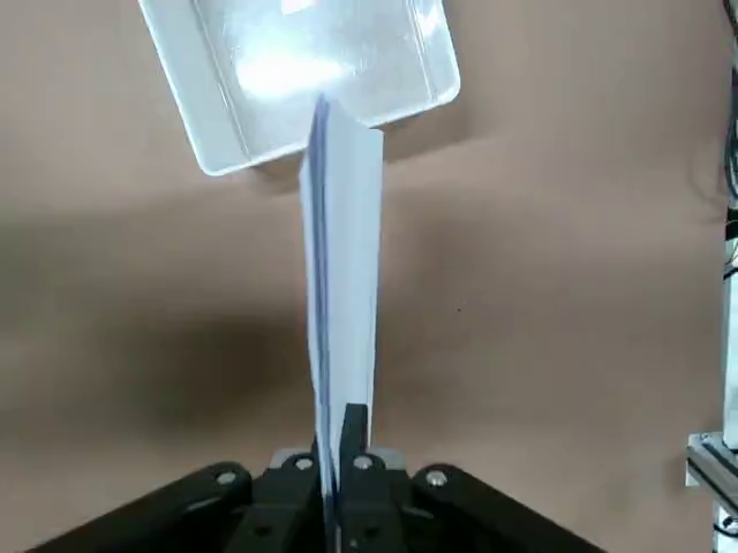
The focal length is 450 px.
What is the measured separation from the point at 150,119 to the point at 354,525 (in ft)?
1.72

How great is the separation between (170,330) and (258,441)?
18.4 cm

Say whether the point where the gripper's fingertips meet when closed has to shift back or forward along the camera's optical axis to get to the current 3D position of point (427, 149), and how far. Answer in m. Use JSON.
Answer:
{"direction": "forward", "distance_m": 0.327}

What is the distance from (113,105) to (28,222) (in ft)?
0.59

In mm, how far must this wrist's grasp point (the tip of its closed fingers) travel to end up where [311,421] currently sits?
440

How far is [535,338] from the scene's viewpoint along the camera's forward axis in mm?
531

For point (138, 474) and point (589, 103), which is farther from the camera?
point (138, 474)

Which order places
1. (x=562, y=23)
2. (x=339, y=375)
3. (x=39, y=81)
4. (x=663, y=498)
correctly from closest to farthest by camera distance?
(x=339, y=375)
(x=562, y=23)
(x=39, y=81)
(x=663, y=498)

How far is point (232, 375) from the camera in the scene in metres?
0.56

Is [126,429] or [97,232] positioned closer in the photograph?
[97,232]

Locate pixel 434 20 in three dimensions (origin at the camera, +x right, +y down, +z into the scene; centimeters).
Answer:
(5.4, -22.6, 38.1)

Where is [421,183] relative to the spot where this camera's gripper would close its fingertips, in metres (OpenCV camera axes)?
(0.064, -0.160, 0.337)

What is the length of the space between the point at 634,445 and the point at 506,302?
25.5cm

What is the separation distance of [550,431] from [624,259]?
229 millimetres

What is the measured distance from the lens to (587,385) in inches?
21.35

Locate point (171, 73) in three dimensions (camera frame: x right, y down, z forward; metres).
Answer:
(-0.173, -0.182, 0.384)

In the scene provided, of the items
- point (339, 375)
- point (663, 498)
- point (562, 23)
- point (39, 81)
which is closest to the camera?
point (339, 375)

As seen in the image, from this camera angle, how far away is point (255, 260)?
1.718 ft

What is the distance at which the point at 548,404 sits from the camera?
1.808ft

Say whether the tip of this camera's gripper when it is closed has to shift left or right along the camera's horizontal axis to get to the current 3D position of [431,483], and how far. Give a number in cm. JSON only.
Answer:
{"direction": "right", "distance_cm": 2.2}

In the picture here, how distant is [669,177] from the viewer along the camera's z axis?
18.81 inches

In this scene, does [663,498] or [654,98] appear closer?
[654,98]

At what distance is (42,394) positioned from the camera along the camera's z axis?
58.3 cm

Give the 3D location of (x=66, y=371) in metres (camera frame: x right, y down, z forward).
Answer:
(-0.393, 0.115, 0.573)

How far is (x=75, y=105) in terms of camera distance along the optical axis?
0.49m

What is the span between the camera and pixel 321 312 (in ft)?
0.44

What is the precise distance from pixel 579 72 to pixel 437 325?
31.0 centimetres
